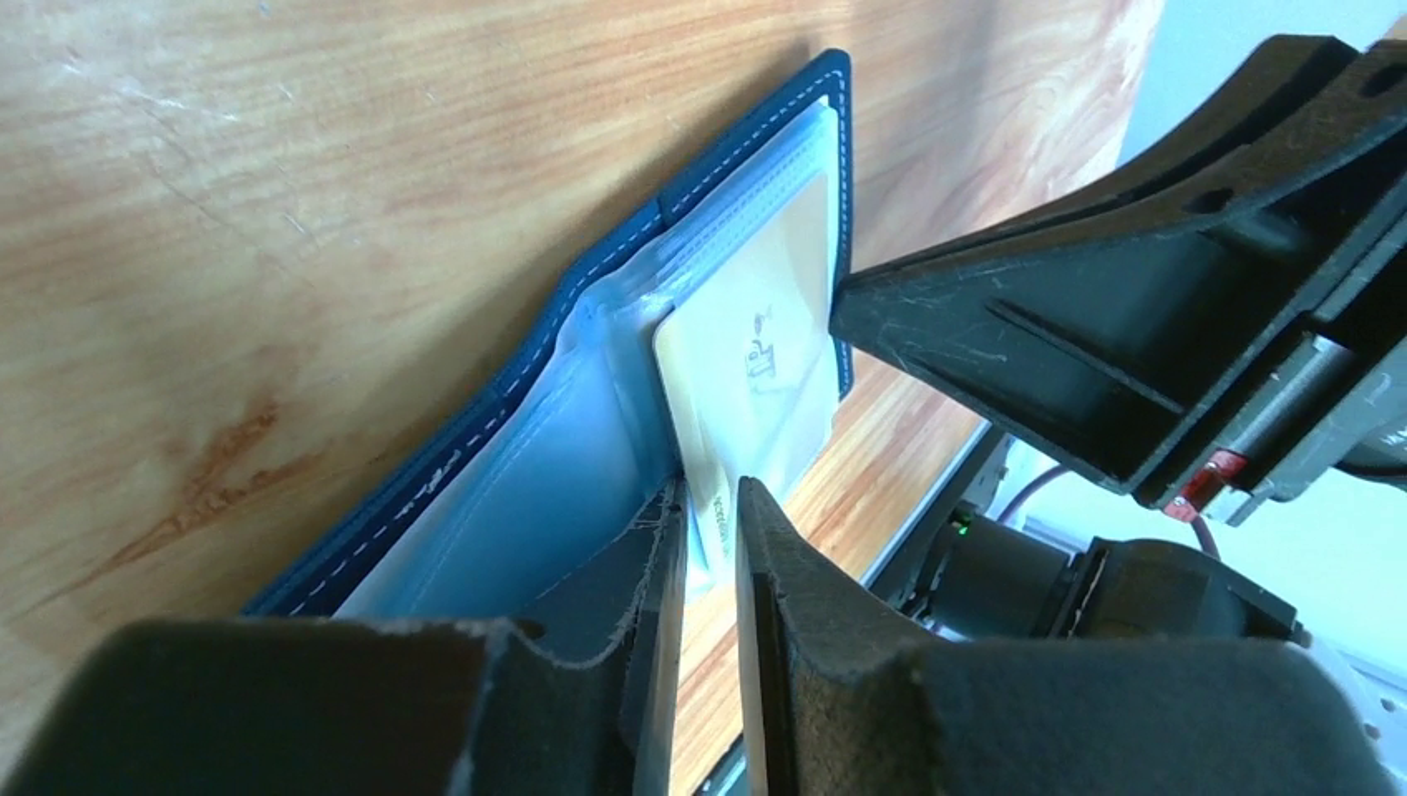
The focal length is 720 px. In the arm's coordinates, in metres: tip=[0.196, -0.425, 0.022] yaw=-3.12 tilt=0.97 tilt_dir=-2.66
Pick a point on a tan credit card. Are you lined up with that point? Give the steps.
Tan credit card: pixel (745, 349)
Spot straight below the gripper: (709, 488)
Gap right in the image: about 0.010 m
Gap up in the image: about 0.029 m
Image right, in the arm's axes = (cos(yaw), sin(yaw)) = (cos(-3.12), sin(-3.12)) = (-1.000, -0.022)
Image up, in the arm's axes = (-sin(yaw), cos(yaw)) = (0.022, -1.000)
Move = gap right * image right + gap up * image up = 0.010 * (-1.000, -0.022) + 0.029 * (0.022, -1.000) = (-0.009, -0.029) m
Goal = tip + move = (0.196, -0.425) + (-0.009, -0.029) = (0.187, -0.454) m
Distance to move = sqrt((-0.009)^2 + (-0.029)^2) = 0.030 m
Lined up (within 0.02 m)? 0.030 >= 0.02, so no
